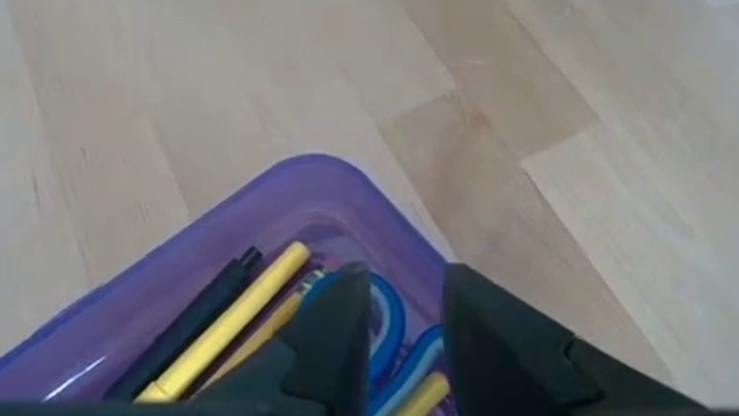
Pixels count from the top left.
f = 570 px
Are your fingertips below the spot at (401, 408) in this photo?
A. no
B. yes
A.
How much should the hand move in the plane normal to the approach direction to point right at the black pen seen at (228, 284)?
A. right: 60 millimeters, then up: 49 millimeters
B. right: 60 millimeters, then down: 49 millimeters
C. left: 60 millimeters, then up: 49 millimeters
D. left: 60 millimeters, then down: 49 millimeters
D.
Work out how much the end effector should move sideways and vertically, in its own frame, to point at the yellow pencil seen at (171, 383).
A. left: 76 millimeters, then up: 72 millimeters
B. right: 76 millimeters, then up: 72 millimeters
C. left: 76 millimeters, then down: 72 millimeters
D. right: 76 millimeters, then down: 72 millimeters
C.
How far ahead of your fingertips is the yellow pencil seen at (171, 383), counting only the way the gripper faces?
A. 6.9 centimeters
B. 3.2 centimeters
A.
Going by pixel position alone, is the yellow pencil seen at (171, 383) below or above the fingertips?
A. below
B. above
A.
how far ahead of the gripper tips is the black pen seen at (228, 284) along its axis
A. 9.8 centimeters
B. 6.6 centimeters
A.
